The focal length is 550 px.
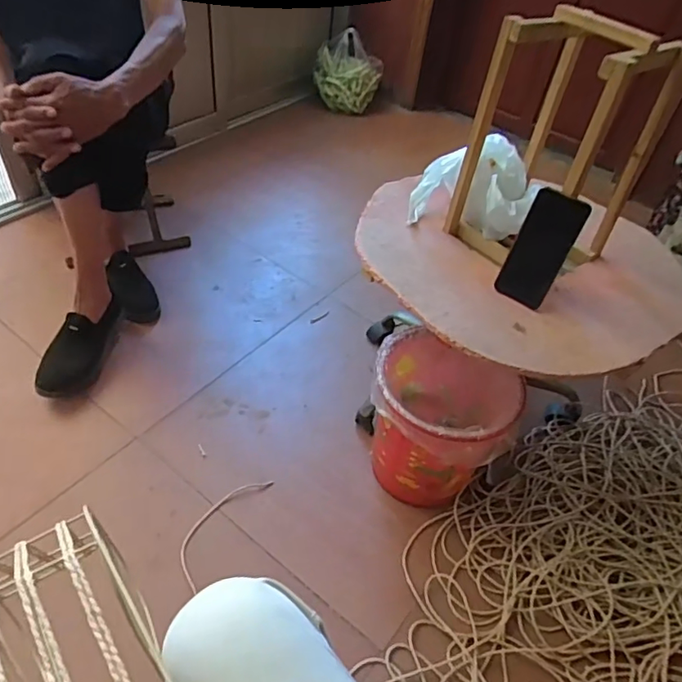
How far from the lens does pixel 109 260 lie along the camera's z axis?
4.098 ft

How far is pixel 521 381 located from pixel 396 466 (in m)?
0.258

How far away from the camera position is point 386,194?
99.0 cm

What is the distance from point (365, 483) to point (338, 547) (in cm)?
13.0

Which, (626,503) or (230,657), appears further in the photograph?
(626,503)

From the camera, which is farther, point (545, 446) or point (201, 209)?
point (201, 209)

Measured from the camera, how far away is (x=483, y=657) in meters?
0.843

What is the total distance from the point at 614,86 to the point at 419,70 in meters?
1.486

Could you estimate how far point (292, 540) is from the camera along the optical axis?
0.958 metres

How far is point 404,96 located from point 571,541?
1660 millimetres

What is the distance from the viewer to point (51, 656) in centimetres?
34.3

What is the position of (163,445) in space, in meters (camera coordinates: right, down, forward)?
(-0.334, 0.197, 1.030)

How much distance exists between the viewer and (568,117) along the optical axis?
86.8 cm

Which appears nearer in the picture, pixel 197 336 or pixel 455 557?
pixel 455 557

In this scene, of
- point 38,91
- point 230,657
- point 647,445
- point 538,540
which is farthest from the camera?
point 647,445

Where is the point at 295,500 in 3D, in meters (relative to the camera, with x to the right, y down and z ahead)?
(-0.084, 0.295, 1.006)

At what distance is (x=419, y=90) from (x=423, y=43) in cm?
15.0

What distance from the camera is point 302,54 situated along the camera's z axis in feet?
6.381

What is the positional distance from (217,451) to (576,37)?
90.4cm

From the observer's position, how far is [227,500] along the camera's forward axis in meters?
0.994

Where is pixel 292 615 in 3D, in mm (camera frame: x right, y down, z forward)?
(-39, 221, 436)

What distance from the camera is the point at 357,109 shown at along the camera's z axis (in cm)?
201.2

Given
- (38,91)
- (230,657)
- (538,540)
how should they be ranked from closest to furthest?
(230,657)
(38,91)
(538,540)
